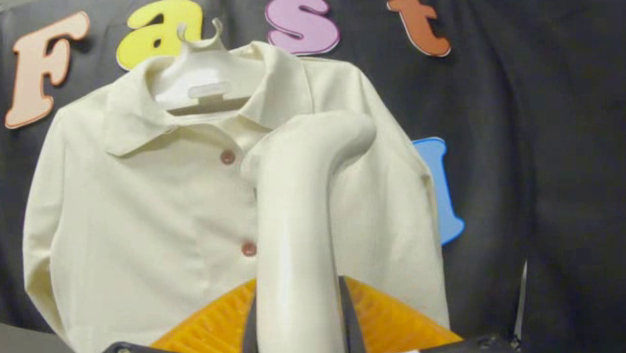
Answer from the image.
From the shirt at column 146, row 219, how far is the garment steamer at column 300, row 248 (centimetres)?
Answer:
19.5 centimetres
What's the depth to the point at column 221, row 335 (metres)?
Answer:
0.096 metres
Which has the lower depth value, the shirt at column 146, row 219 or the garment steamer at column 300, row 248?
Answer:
the garment steamer
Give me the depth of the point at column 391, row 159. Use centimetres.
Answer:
33.1 centimetres
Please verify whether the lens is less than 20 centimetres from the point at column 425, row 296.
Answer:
nope
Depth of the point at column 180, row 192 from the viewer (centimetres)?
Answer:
26.5 centimetres
